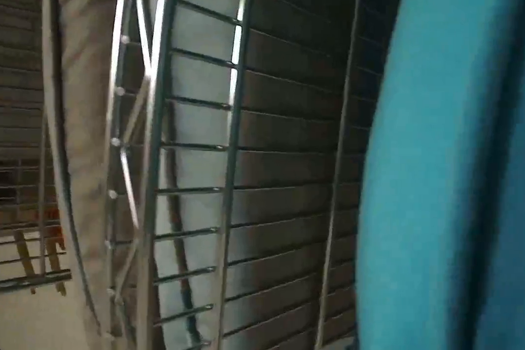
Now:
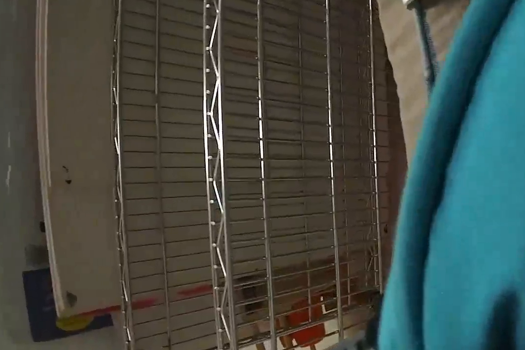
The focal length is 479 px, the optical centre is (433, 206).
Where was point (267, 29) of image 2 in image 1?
out of view
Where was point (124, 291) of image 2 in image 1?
out of view
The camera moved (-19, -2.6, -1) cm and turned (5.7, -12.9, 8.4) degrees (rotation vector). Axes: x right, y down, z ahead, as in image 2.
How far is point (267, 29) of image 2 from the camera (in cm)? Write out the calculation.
In image 1: out of view, so can't triangulate
Estimated depth ≈ 71.9 cm
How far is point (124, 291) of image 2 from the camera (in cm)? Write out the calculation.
In image 1: out of view, so can't triangulate
Estimated depth ≈ 56.5 cm
